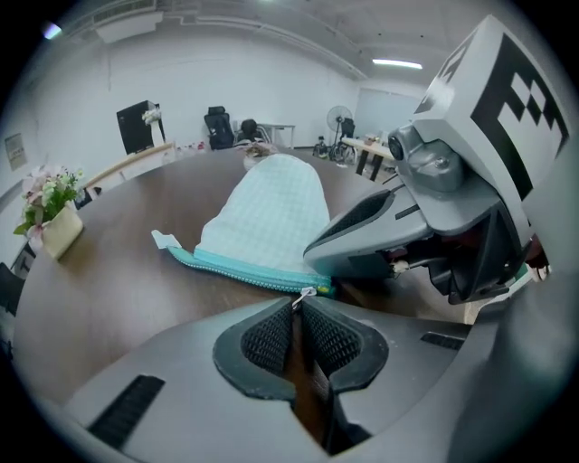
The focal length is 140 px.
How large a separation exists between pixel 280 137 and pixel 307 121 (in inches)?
37.19

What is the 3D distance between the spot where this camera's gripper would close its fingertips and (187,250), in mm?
134

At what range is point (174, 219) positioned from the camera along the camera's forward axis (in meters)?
0.167

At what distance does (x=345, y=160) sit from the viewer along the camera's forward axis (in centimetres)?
312.5

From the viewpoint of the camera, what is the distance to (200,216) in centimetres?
17.7

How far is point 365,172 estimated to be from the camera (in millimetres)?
2862

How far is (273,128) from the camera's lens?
7.410ft

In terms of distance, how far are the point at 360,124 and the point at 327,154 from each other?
2.293m

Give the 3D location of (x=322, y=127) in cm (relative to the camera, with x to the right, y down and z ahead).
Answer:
(91.4, -320.3, 362.2)

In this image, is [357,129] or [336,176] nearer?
[336,176]

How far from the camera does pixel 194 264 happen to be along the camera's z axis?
0.118m

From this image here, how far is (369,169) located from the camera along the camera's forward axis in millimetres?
2995

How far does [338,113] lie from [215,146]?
3.456 metres

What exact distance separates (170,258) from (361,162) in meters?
1.684

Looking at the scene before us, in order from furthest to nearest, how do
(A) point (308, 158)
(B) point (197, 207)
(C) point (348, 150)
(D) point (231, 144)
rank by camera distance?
1. (C) point (348, 150)
2. (D) point (231, 144)
3. (A) point (308, 158)
4. (B) point (197, 207)

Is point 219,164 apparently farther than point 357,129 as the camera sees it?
No

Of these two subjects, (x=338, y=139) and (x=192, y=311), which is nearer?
(x=192, y=311)

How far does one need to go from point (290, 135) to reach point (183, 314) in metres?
4.144

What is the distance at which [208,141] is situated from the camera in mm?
2184

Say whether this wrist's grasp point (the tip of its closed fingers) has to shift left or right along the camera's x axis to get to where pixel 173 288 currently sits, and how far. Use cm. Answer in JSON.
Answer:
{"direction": "left", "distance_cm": 12.2}

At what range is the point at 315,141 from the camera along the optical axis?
3.806m

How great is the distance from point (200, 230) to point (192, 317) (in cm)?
11.0

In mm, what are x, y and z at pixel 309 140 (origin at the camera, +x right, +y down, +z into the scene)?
(506, -2728, 3684)

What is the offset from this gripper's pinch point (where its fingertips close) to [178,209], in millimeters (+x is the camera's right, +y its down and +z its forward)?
(-194, -88, 74)

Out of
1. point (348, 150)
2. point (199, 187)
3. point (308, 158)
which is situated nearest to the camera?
point (199, 187)

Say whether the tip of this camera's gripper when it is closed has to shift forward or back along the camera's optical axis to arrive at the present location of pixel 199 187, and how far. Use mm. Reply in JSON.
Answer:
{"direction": "forward", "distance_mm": 126}

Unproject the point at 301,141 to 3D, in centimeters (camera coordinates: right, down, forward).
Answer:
(25.0, -259.5, 355.8)
